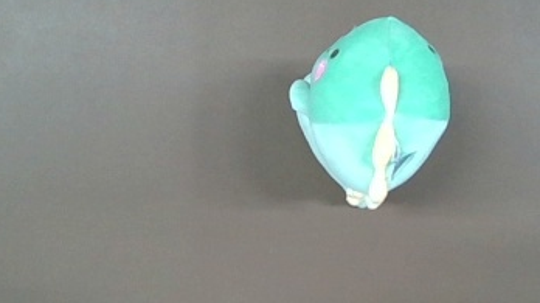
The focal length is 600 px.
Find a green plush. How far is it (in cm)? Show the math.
Position in the image: (371, 104)
Edge pixels: (324, 51), (424, 162)
Apparent span = sqrt((424 - 324)^2 + (162 - 51)^2) = 149 px
Real span: about 10.6 cm
Distance = focal length * real span / apparent span = 600 * 10.6 / 149 = 42.7 cm
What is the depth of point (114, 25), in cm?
57.6
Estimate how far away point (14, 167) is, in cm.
59.5
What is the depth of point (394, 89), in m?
0.402
